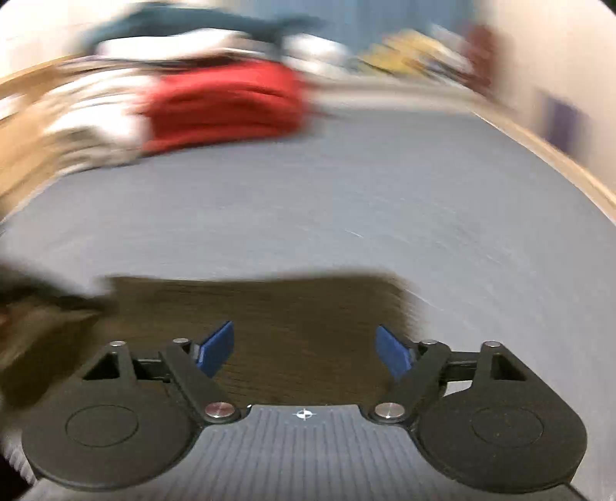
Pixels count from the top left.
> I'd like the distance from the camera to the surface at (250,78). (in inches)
approx. 32 inches
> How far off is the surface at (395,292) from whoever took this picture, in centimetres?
approx. 38 centimetres
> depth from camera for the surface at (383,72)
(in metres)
approx. 1.36 metres
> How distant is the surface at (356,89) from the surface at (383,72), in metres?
approx. 0.29 metres
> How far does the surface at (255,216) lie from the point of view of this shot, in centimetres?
approx. 55 centimetres
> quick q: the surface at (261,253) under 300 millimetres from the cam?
no
